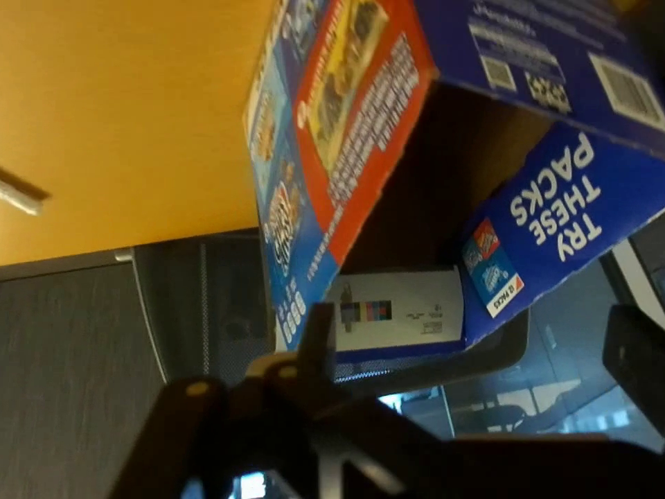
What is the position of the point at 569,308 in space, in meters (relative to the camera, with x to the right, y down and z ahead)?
(1.330, 0.330, 2.752)

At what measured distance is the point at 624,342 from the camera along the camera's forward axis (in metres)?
0.142

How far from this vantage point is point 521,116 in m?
0.357

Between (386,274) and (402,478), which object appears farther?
(386,274)

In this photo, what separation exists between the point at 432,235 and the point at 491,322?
9.6 centimetres

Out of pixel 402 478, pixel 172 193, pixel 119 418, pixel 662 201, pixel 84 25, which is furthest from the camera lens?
pixel 119 418

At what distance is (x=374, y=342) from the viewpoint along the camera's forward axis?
1.278ft

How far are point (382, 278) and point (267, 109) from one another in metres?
0.153

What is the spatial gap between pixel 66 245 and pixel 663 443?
8.170ft

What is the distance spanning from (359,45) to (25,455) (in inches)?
95.82

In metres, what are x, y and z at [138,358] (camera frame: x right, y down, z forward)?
(-0.833, 0.473, 2.277)

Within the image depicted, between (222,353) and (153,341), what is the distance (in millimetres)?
81

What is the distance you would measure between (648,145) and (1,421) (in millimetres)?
2588

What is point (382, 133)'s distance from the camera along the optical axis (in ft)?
0.636

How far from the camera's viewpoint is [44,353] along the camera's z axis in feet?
7.647

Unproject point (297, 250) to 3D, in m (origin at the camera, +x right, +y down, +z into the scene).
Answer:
(-0.020, 0.001, 0.302)

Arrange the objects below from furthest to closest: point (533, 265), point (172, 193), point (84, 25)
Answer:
point (172, 193) > point (84, 25) > point (533, 265)

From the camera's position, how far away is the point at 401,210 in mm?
448

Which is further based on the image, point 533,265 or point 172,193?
point 172,193

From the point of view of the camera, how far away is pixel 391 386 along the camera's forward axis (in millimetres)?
673

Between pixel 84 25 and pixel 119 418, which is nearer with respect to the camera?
pixel 84 25

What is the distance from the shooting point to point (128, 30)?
0.387m

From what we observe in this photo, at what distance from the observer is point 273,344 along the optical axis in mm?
380
